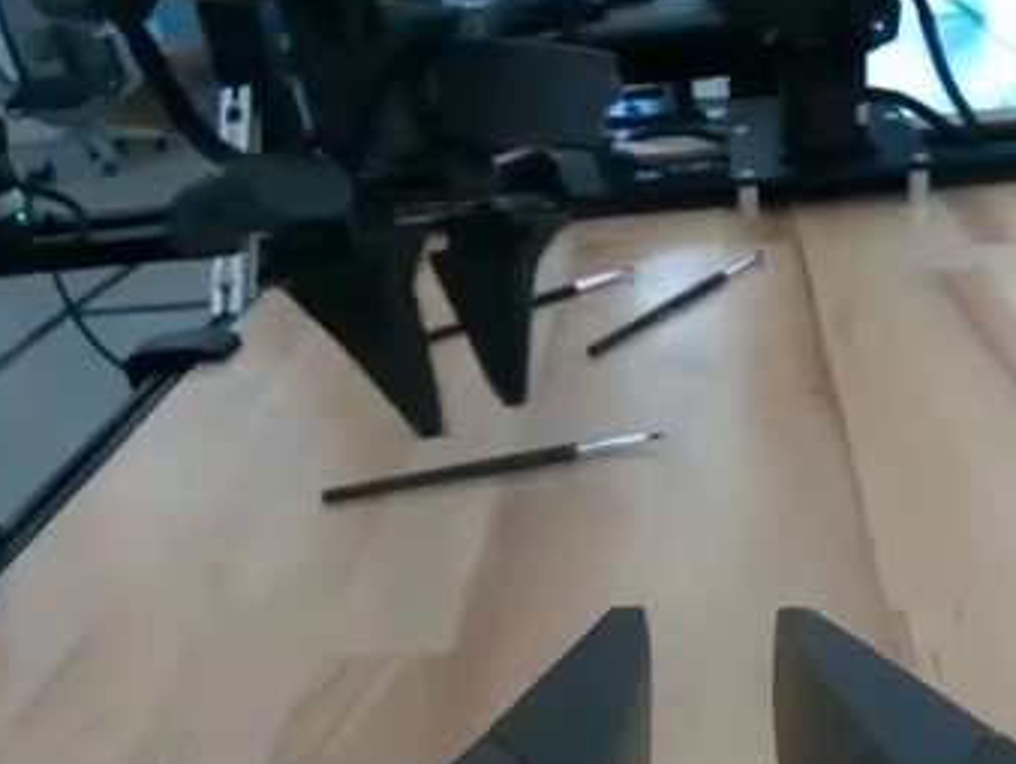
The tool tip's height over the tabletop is 13.6 centimeters.
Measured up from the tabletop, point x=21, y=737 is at 0.0 centimeters.
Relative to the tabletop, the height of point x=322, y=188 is 13.3 centimeters.
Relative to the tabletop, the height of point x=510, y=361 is 3.8 centimeters.
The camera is 21.3 centimeters above the tabletop.
